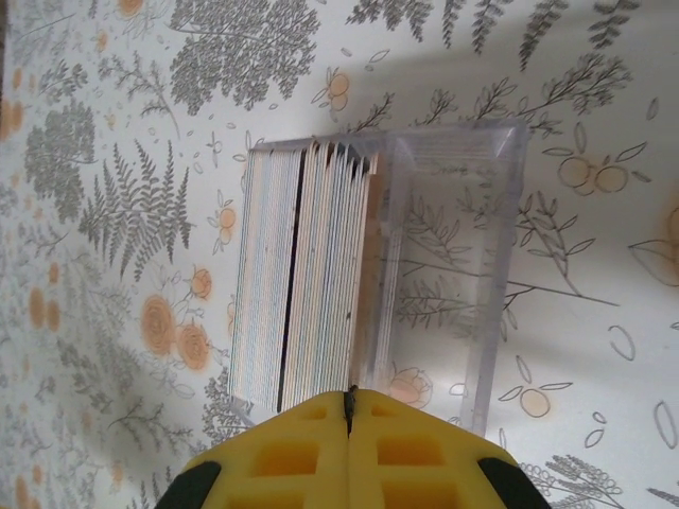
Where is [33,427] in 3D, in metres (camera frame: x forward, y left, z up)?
(0.407, 0.307, -0.173)

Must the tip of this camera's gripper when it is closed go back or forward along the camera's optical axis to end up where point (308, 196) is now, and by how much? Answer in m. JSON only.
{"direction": "forward", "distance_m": 0.017}

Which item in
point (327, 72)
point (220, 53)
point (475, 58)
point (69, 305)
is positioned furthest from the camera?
point (69, 305)

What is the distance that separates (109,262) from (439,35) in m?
0.28

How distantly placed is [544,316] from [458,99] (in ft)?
0.27

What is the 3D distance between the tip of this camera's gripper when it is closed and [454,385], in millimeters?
75

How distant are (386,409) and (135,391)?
271 mm

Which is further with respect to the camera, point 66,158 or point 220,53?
point 66,158

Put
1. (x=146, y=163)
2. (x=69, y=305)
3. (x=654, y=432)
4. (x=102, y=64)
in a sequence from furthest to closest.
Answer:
(x=69, y=305) > (x=102, y=64) > (x=146, y=163) > (x=654, y=432)

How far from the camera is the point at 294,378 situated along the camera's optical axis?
11.6cm

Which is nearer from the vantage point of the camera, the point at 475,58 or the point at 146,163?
the point at 475,58

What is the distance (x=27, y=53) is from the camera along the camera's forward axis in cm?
41.1

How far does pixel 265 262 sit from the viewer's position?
121 millimetres

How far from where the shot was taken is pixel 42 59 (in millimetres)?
388

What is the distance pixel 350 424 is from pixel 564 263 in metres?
0.10

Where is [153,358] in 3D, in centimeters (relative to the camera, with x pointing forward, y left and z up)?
(27.8, 12.8, -7.1)

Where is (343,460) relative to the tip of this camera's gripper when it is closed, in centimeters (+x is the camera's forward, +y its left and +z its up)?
(-3.0, 0.1, 0.4)

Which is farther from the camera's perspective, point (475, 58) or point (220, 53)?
point (220, 53)

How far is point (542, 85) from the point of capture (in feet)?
0.45

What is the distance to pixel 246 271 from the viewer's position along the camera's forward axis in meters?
0.13

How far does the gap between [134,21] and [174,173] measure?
0.12 m

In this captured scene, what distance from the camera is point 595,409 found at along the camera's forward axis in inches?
5.05

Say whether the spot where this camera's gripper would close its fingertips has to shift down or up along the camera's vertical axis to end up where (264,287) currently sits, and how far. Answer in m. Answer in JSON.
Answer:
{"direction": "up", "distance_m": 0.026}

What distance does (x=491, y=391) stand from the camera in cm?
14.7

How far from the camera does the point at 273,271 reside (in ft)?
0.39

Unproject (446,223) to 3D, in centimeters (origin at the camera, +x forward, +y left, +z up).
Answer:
(15.6, -3.9, 1.2)

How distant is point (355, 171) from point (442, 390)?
9.8cm
